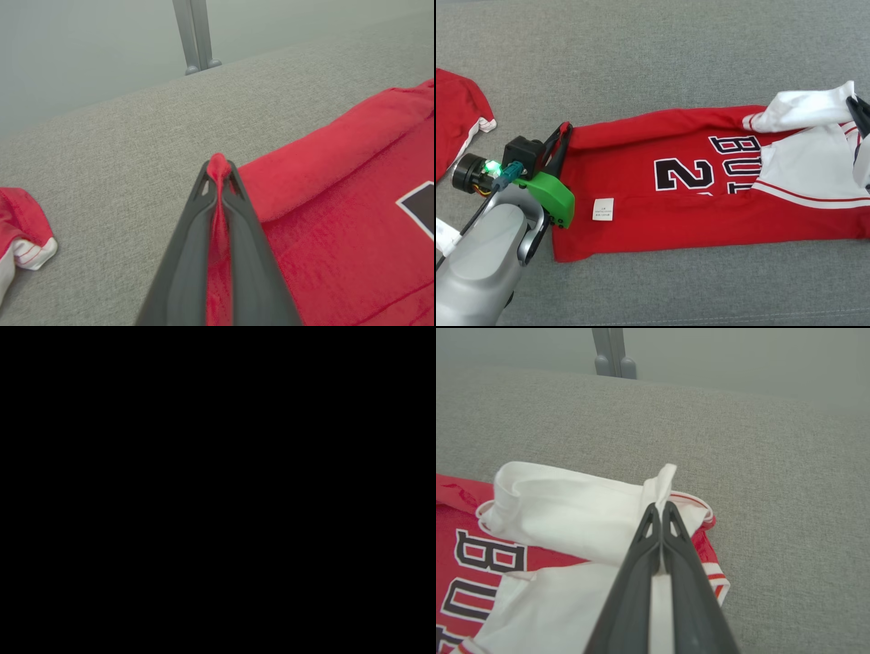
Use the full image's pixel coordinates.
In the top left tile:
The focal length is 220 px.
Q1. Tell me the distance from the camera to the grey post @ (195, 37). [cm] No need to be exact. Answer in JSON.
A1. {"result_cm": 55}

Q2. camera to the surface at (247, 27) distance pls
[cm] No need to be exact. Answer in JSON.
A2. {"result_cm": 58}

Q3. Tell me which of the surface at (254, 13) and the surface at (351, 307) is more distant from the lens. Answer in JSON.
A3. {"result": "surface at (254, 13)"}

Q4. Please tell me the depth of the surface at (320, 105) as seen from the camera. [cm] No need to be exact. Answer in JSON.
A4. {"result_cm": 22}

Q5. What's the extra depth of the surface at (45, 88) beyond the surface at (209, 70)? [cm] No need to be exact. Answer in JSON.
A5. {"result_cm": 17}

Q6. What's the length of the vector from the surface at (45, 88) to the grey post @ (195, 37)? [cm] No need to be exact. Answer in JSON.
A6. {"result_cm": 39}

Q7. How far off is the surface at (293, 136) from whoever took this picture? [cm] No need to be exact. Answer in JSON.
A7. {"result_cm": 20}

